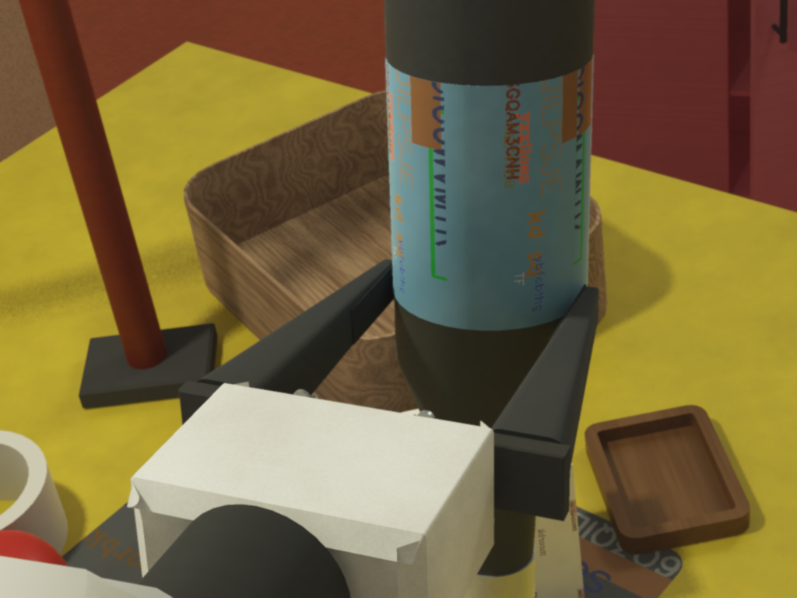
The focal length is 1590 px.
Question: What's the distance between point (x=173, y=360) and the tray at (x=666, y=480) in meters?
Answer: 0.332 m

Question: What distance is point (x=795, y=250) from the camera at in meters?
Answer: 1.066 m

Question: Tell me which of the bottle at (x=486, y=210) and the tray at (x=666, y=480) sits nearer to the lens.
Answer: the bottle

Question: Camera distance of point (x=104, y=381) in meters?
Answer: 1.025 m

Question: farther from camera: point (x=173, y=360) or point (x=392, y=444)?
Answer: point (x=173, y=360)

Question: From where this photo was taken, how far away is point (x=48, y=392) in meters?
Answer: 1.048 m

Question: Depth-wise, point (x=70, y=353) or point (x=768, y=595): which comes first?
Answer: point (x=768, y=595)

